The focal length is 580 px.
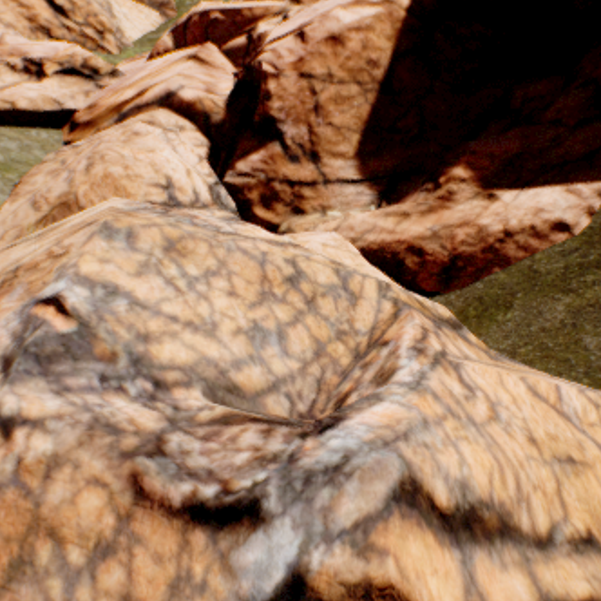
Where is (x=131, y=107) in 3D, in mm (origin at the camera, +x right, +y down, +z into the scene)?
(-5126, -5917, 18070)

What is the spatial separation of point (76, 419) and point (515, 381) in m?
4.31

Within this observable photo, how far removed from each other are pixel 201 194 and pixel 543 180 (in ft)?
26.1

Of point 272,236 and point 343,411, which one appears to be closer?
point 343,411

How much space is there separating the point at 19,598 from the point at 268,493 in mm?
1414

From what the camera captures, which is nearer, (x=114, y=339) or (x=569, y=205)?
(x=114, y=339)

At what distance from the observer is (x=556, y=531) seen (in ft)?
15.0

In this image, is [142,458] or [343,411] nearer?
[142,458]

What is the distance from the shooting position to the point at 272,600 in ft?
10.3

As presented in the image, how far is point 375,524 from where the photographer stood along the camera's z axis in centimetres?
336

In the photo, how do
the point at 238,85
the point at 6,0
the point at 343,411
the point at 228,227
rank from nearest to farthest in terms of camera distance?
the point at 343,411, the point at 228,227, the point at 238,85, the point at 6,0

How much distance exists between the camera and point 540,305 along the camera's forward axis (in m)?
10.5

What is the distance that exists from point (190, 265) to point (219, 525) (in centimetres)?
275

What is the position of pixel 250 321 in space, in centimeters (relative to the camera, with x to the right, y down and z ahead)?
(-44, 19, 538)

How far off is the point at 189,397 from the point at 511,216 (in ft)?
30.6

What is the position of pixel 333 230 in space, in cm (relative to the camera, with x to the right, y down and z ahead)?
(83, -166, 1367)

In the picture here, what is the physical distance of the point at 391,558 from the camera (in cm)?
326

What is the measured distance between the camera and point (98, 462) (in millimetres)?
3617

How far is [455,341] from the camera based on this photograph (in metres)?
6.58

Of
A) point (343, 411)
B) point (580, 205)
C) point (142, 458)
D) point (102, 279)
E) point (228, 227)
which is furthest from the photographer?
point (580, 205)

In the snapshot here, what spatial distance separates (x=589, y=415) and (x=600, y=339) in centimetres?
314

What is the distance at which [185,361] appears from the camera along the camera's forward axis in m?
4.84

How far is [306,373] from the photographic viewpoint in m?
5.44
